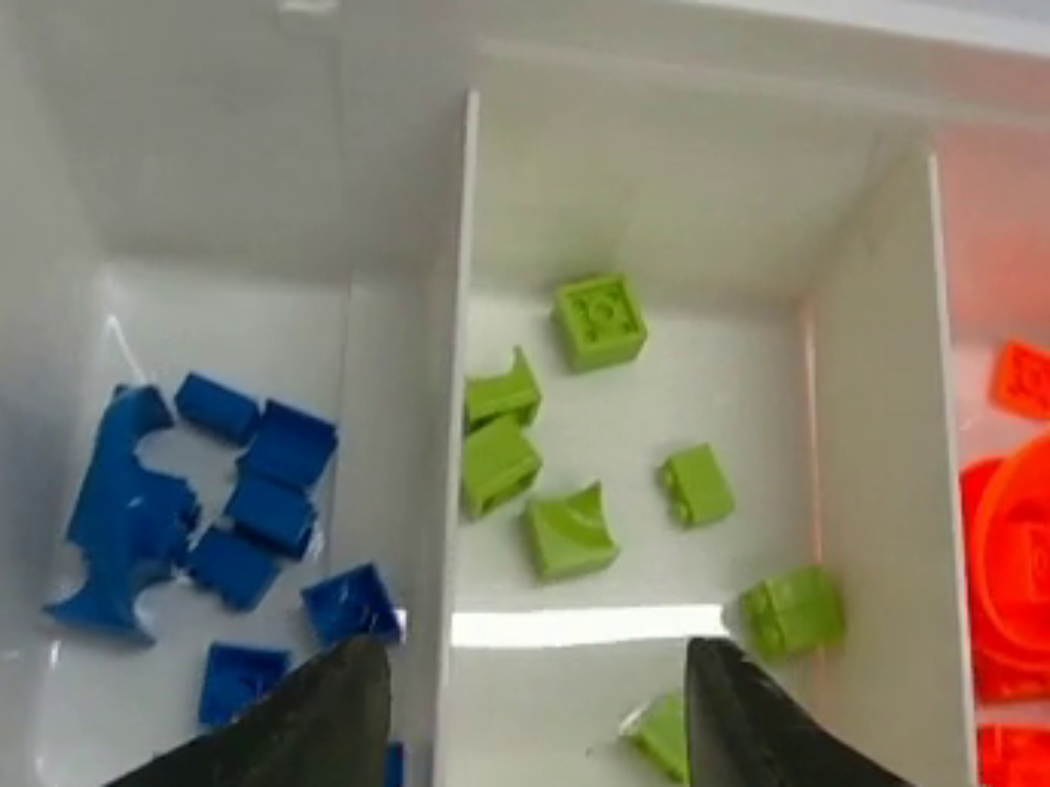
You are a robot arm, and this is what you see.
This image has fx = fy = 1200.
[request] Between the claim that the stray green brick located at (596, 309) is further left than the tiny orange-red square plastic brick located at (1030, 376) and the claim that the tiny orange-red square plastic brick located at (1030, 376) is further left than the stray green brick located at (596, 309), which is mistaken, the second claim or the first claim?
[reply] The second claim.
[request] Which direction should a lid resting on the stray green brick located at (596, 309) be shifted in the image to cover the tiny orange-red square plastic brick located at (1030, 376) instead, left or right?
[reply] Right.
